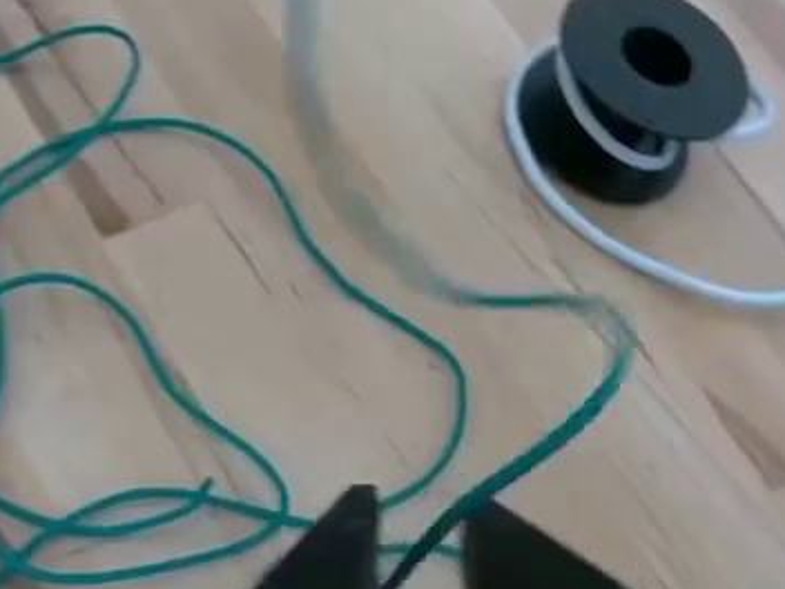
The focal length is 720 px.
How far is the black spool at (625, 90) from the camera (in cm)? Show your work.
Actual size ~ 5.3 cm
Opposite edges: (560, 51), (705, 139)
Size in pixels = sqrt((705 - 560)**2 + (139 - 51)**2) = 170 px
Distance = focal length * actual size / size in pixels = 720 * 5.3 / 170 = 22.4 cm
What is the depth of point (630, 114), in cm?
22.3
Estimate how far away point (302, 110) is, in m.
0.242
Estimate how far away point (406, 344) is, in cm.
22.0
